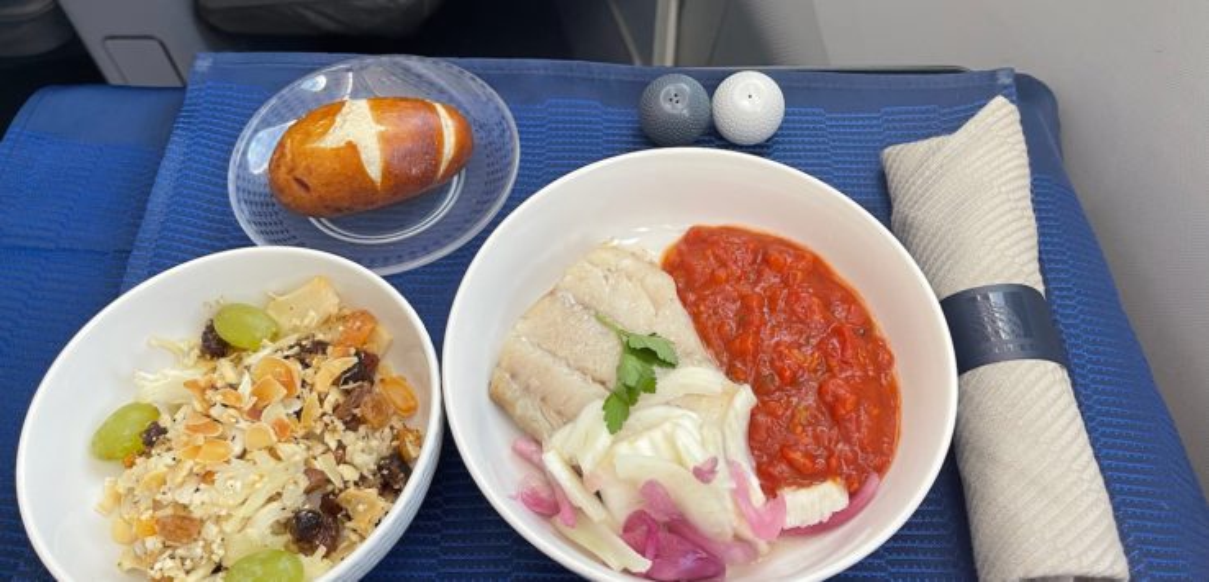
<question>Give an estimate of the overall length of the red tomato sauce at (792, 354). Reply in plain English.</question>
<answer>Along its longest axis, the red tomato sauce at (792, 354) measures 4.0 in.</answer>
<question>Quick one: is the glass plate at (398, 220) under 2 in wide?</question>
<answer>no</answer>
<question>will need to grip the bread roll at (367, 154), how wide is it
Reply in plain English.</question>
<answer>A gripper closing on the bread roll at (367, 154) needs an opening of about 1.6 in.</answer>
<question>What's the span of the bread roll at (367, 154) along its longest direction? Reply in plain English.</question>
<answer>The true length of the bread roll at (367, 154), not its pixel size, is 3.0 in.</answer>
